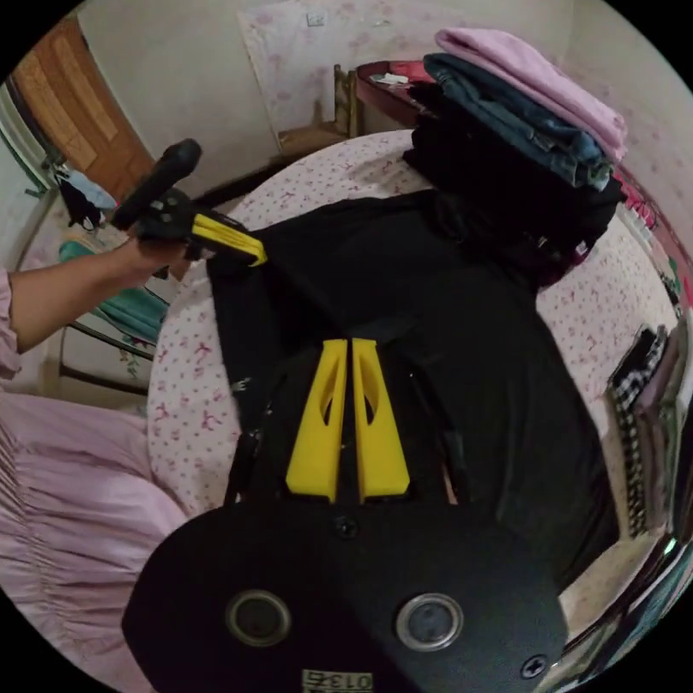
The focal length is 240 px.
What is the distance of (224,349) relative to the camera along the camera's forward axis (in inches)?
13.12

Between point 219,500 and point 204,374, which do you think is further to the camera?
point 204,374

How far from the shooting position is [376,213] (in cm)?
39.5

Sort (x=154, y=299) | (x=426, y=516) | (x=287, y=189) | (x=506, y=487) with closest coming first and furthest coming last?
(x=426, y=516) < (x=506, y=487) < (x=287, y=189) < (x=154, y=299)

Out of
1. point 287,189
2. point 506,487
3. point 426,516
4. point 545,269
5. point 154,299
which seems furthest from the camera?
point 154,299

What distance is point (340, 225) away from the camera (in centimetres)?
39.1

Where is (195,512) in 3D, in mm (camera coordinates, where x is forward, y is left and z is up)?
(265, 223, -250)

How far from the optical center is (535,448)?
27.0 cm

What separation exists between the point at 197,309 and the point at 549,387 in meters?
0.596

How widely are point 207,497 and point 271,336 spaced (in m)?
0.259

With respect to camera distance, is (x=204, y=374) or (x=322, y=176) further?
(x=322, y=176)

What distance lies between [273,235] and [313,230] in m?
0.075

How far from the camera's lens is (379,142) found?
1.631 feet

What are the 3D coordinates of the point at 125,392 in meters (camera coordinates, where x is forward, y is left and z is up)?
(0.568, 0.715, -0.153)

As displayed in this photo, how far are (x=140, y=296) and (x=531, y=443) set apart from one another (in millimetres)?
1141

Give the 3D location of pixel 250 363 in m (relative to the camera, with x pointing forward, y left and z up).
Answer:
(0.325, 0.137, -0.024)

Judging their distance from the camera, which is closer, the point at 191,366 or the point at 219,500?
the point at 219,500

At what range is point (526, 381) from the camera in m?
0.301

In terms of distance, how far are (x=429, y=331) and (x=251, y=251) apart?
28.6 centimetres

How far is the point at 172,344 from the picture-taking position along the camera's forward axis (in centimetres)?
35.2

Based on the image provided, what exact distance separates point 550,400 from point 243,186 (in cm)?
224.1

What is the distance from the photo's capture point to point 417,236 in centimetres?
38.0

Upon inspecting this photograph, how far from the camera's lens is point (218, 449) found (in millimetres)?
295
